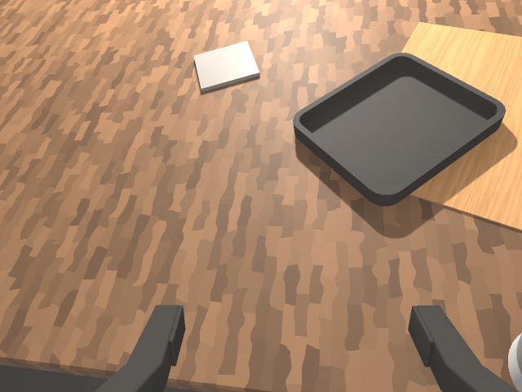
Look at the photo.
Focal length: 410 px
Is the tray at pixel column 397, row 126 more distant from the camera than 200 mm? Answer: Yep
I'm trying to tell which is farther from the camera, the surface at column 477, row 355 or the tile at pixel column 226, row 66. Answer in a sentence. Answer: Between the surface at column 477, row 355 and the tile at pixel column 226, row 66, the one lying at greater depth is the tile at pixel column 226, row 66.
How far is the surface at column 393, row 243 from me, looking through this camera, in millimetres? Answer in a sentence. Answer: The estimated depth of the surface at column 393, row 243 from the camera is 353 mm.
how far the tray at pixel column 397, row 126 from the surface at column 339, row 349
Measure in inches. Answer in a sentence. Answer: The segment joining the tray at pixel column 397, row 126 and the surface at column 339, row 349 has a length of 9.4 in.
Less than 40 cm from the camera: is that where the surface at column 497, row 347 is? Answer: Yep
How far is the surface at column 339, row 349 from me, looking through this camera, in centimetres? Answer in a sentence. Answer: In camera coordinates, the surface at column 339, row 349 has a depth of 30.8 cm.
